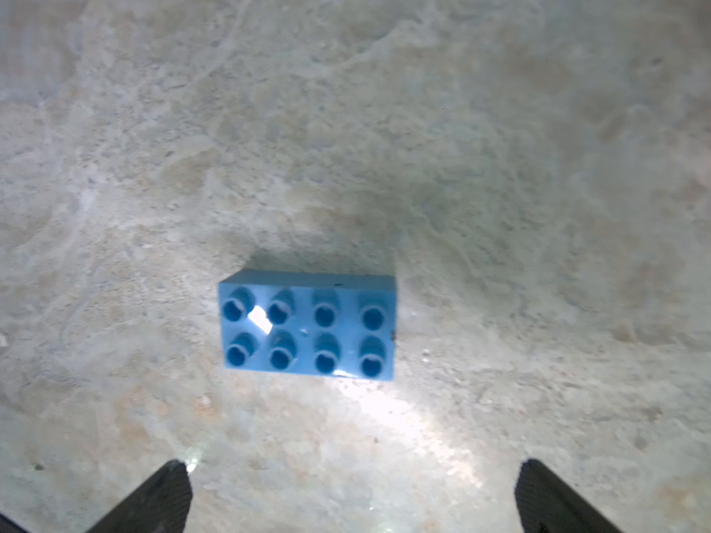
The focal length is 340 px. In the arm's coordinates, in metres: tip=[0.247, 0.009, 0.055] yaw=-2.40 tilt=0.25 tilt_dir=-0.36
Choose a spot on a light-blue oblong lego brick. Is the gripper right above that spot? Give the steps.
Light-blue oblong lego brick: pixel (308, 324)
Going straight down, the gripper lands at: (365, 379)
Error right in the picture ≈ -0.019 m
Error up in the picture ≈ 0.030 m
Picture right, in the arm's axes = (cos(yaw), sin(yaw)) = (cos(-2.40), sin(-2.40)) = (-0.737, -0.675)
Picture up, in the arm's axes = (-sin(yaw), cos(yaw)) = (0.675, -0.737)
Move = error right × picture right + error up × picture up = -0.019 × (-0.737, -0.675) + 0.030 × (0.675, -0.737) = (0.034, -0.009) m
Target = tip + move = (0.247, 0.009) + (0.034, -0.009) = (0.281, 0.000) m
Length of the move = √(0.034² + (-0.009)²) = 0.035 m
Lined up (within 0.02 m)? 0.035 ≥ 0.02, so no
